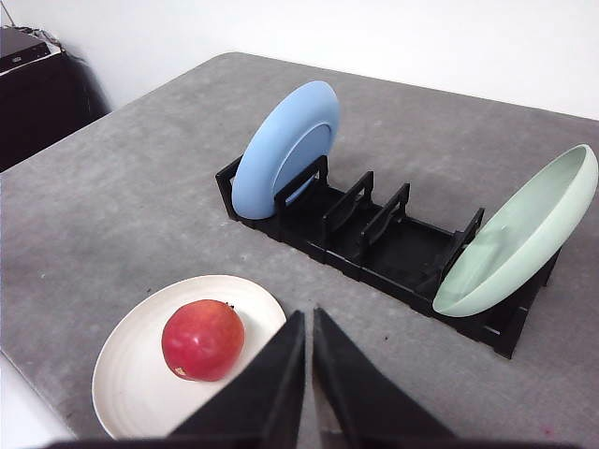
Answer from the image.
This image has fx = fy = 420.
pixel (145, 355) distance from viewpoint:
46 cm.
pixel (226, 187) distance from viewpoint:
58 cm.
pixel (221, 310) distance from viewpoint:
41 cm.
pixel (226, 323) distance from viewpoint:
40 cm.
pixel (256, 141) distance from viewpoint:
45 cm.
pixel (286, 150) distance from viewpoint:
48 cm.
